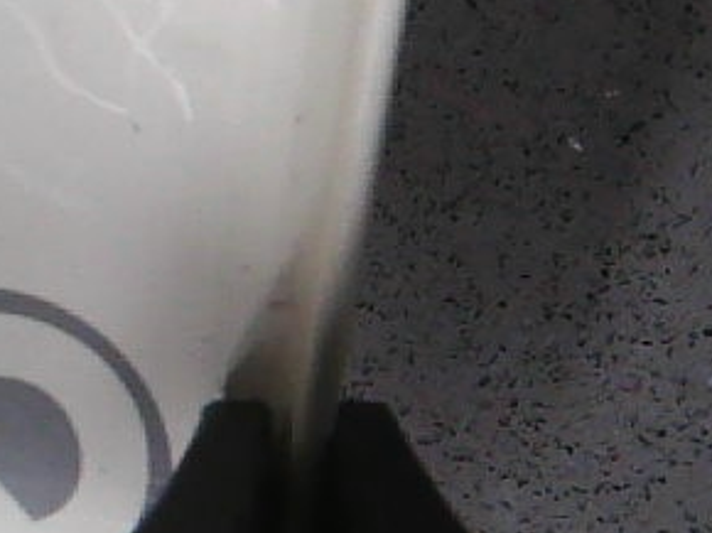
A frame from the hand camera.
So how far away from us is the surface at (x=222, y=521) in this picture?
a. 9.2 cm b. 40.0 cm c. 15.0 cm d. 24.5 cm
a

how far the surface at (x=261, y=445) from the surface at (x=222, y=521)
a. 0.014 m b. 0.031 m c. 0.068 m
a

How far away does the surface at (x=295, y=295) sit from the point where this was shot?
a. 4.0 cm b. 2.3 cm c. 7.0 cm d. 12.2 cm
d

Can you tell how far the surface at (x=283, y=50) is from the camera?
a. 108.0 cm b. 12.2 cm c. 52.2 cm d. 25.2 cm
b

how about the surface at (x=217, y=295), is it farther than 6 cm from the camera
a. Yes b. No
a

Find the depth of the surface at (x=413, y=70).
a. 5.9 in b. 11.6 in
b

